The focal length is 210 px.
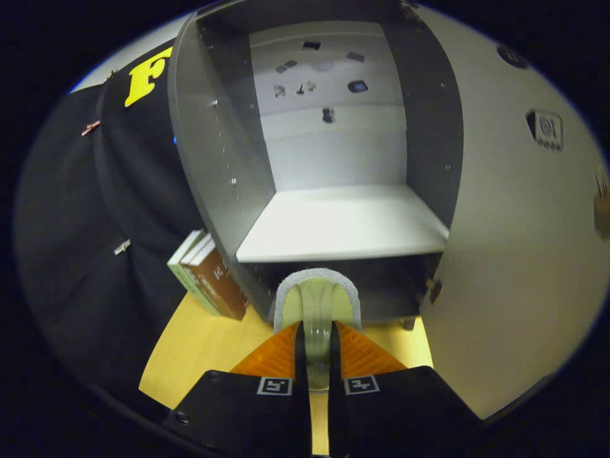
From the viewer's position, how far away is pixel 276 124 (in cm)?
44.3

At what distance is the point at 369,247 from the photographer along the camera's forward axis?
0.939ft

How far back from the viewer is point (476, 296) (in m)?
0.173

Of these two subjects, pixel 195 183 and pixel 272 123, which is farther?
pixel 272 123

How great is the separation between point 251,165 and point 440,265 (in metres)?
0.416

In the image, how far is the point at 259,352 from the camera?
0.319 feet

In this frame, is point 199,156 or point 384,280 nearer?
point 199,156

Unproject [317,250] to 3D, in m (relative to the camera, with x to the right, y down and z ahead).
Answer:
(0.018, 0.036, 0.309)

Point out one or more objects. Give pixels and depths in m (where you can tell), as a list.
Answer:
- wooden table (199, 346): 0.459 m
- cabinet door (516, 254)
- bare white shelf (345, 223): 0.354 m
- grey cabinet (211, 159): 0.277 m

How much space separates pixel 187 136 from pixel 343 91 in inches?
14.26

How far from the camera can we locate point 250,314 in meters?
0.552

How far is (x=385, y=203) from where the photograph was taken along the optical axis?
39.4 cm

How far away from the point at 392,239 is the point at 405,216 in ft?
0.255

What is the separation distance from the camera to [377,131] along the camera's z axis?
42.3 cm

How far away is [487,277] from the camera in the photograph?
0.156m

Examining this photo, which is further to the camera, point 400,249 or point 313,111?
point 313,111

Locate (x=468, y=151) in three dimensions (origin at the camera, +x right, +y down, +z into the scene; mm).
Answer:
(188, -108, 171)

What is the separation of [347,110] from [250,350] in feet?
2.346
